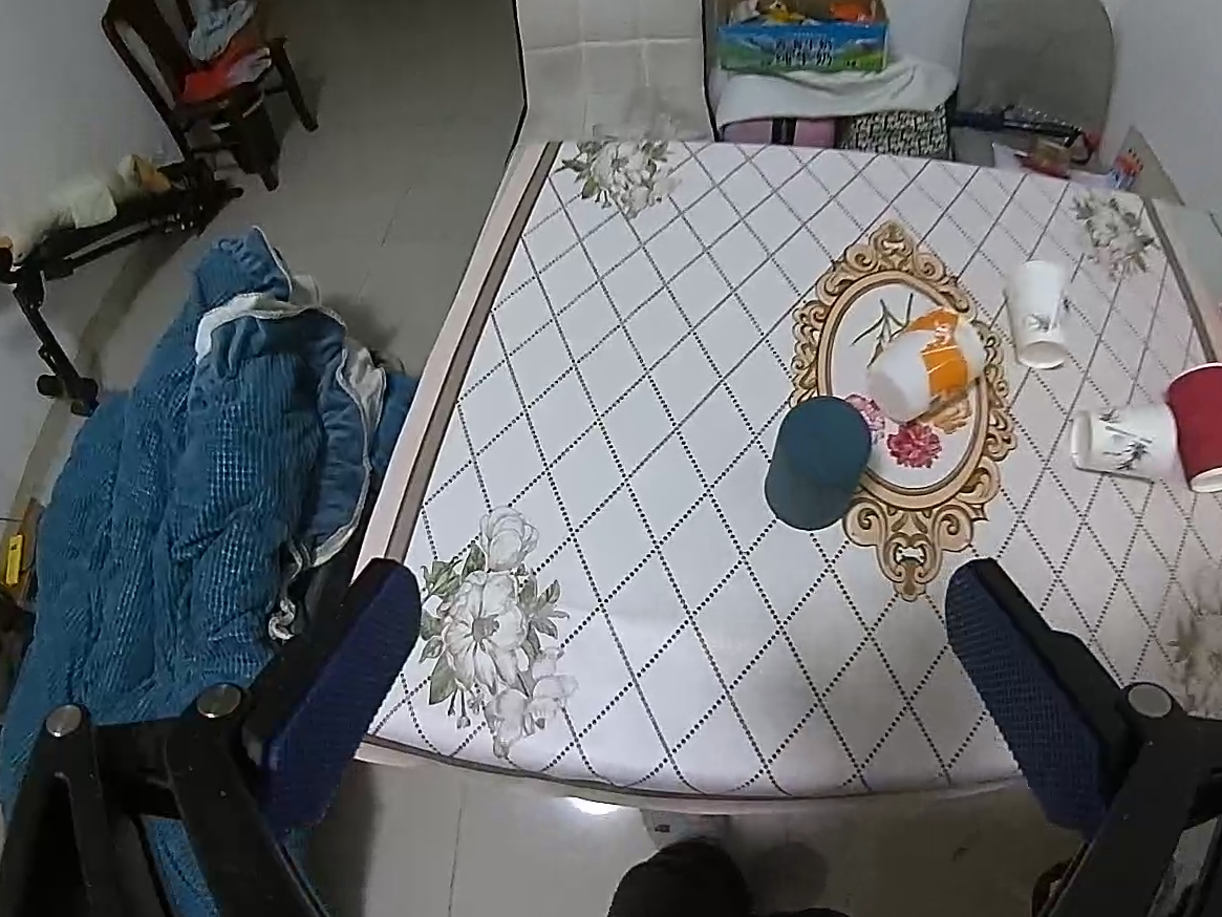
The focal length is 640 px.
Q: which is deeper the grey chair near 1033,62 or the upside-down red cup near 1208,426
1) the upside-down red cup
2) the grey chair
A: 2) the grey chair
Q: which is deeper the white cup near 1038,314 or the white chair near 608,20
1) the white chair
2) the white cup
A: 1) the white chair
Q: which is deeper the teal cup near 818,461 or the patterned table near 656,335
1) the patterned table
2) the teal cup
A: 1) the patterned table
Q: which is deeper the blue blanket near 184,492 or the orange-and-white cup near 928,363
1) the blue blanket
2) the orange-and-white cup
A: 1) the blue blanket
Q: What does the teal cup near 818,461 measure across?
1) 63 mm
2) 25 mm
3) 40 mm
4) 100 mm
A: 1) 63 mm
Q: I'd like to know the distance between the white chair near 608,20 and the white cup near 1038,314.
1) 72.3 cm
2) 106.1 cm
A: 2) 106.1 cm
